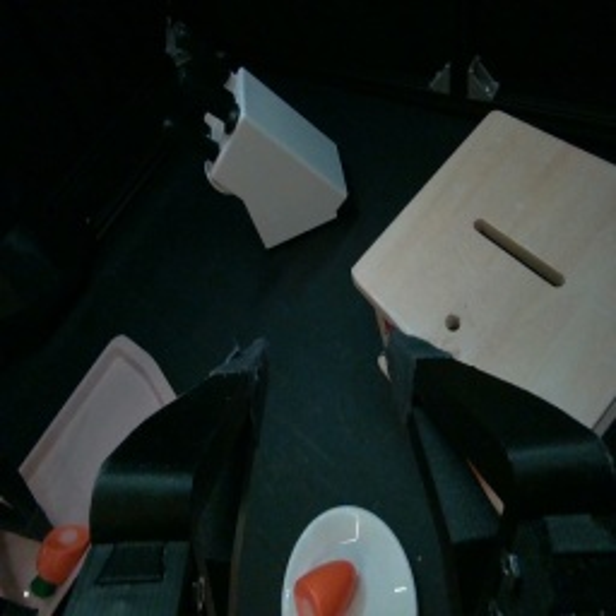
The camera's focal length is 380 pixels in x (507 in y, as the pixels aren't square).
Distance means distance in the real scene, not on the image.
- how far between the spot at pixel (289, 131) and the spot at pixel (407, 249)
A rough figure will do. Say it as you would aloud.
- one hundred ninety-one millimetres
- Could you work out the distance between the spot at pixel (147, 569) and the spot at pixel (535, 501)? A rough figure will do. Say it as you would aloud.
- seventy-two millimetres
- depth of the spot at pixel (155, 135) relative to the spot at pixel (369, 56), how much more
A rough figure will do. Say it as you would aloud.
- one hundred eighty-six millimetres
